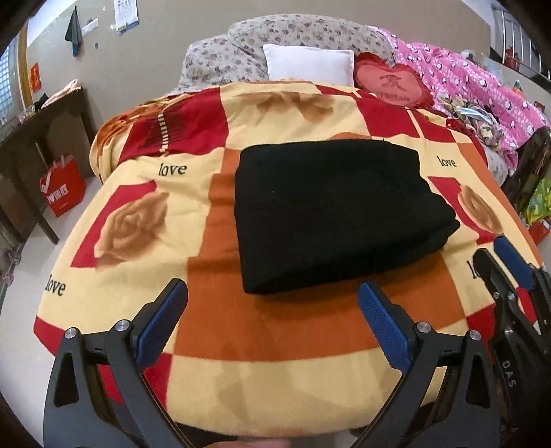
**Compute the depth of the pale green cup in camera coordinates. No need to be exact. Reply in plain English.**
This image doesn't seem to have a pale green cup in it.

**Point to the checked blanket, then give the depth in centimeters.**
x=192, y=214, 22 cm

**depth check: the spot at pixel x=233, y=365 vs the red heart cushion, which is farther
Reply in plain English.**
Of the spot at pixel x=233, y=365 and the red heart cushion, the more remote from the camera is the red heart cushion.

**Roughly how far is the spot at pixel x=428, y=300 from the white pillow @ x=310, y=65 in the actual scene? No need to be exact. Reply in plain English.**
The distance of the spot at pixel x=428, y=300 from the white pillow @ x=310, y=65 is about 91 cm.

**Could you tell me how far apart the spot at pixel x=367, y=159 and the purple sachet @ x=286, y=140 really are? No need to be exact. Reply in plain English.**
This photo doesn't show any purple sachet.

